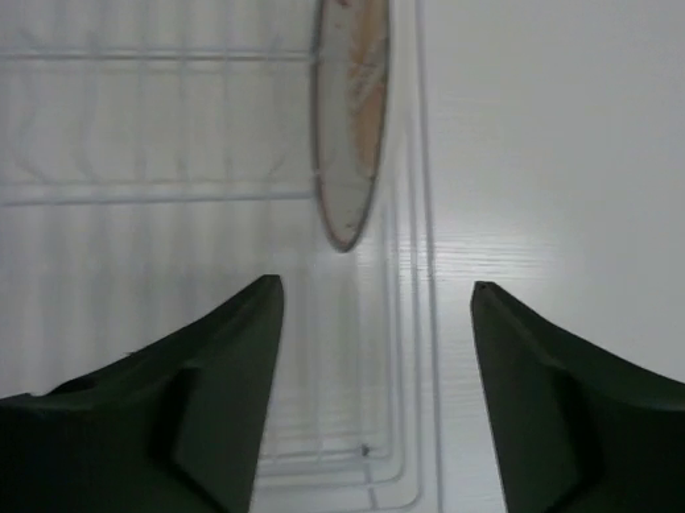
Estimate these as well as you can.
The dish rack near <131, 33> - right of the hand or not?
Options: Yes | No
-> No
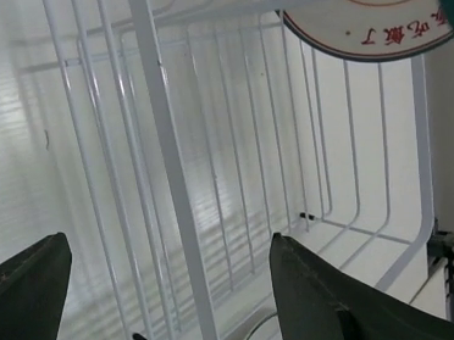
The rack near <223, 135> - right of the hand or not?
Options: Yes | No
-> Yes
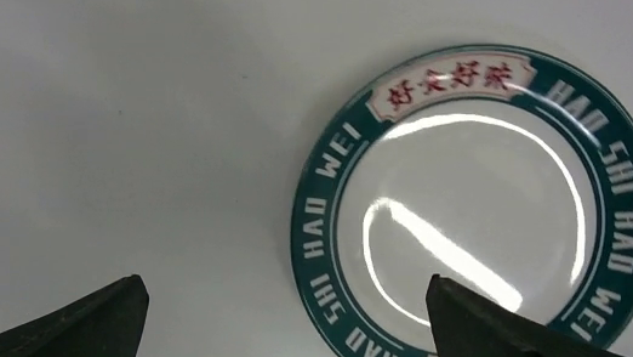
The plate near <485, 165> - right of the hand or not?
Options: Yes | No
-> Yes
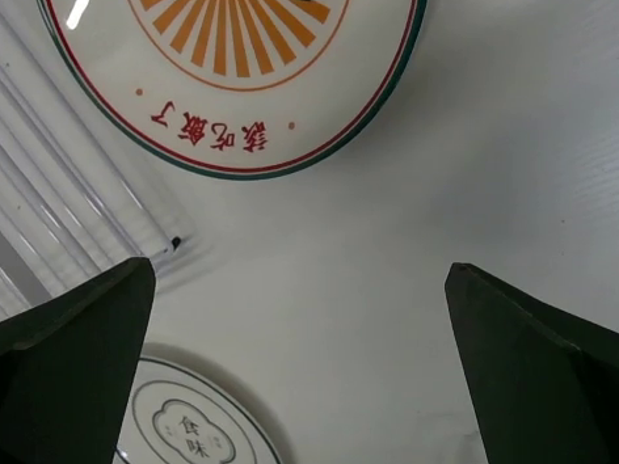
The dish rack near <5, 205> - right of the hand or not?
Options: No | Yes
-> No
